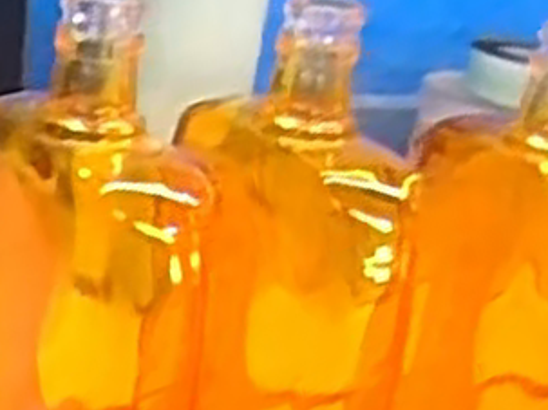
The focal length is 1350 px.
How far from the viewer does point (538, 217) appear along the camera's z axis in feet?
1.53

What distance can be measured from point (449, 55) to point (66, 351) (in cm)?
48.9

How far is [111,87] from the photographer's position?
0.41 m

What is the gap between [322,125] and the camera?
0.44m

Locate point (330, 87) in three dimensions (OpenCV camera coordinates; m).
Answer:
(0.018, -0.038, 0.443)

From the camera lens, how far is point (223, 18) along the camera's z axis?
0.61m

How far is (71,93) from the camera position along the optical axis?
15.95 inches

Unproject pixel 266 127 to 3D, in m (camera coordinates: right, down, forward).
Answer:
(-0.003, -0.026, 0.451)

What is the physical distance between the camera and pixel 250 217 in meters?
0.46

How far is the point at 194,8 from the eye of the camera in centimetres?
60.6

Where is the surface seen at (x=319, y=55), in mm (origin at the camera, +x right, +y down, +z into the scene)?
(14, -48, 442)

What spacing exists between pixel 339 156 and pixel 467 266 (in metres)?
0.07

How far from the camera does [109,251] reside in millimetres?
411

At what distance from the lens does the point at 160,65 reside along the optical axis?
61.2 centimetres
